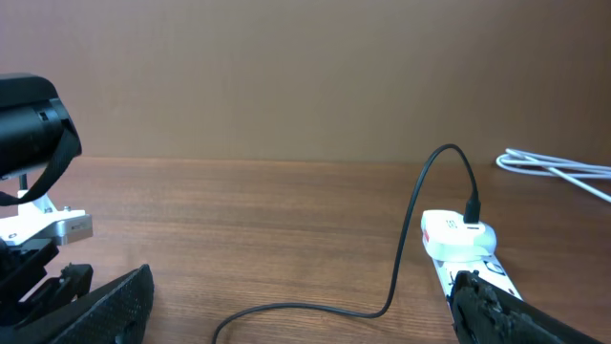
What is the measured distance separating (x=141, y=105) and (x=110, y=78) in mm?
76

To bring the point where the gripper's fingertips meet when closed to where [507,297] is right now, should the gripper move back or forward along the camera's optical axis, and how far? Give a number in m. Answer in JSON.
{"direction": "back", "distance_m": 0.021}

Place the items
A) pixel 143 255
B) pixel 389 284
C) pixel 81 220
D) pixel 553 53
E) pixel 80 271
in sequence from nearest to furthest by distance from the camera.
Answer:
pixel 80 271 < pixel 81 220 < pixel 389 284 < pixel 143 255 < pixel 553 53

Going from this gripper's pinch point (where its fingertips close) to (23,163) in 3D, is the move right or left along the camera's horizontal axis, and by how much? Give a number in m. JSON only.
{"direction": "left", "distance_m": 0.196}

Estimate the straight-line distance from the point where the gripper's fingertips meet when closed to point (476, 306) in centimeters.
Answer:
4.8

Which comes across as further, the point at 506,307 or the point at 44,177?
the point at 44,177

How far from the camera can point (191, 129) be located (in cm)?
64.5

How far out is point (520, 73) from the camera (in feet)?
1.77

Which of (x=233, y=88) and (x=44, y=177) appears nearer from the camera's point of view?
(x=44, y=177)

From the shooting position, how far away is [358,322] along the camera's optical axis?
0.972 ft

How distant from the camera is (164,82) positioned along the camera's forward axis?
0.61 metres

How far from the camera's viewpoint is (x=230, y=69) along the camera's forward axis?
0.58 m

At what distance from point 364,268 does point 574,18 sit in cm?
53.0

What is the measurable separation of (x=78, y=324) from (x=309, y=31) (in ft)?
1.82

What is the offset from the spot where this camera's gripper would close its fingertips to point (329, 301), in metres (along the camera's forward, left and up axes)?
(0.225, -0.029, -0.100)

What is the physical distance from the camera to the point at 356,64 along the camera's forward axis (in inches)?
22.02

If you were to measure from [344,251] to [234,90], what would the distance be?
1.251 ft

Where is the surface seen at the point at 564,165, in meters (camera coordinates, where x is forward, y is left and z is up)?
(0.569, -0.487, 0.010)

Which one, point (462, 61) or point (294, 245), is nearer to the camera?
point (294, 245)

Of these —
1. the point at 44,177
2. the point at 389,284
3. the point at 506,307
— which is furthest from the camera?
the point at 389,284

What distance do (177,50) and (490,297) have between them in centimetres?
63.0

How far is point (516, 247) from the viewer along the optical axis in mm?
389

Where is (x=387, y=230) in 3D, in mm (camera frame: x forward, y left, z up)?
(428, -117, -82)

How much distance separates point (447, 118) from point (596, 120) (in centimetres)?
26.4

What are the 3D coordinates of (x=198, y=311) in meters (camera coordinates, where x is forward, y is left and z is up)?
(0.311, 0.105, -0.142)

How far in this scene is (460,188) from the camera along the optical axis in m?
0.53

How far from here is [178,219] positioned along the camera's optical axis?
46.2cm
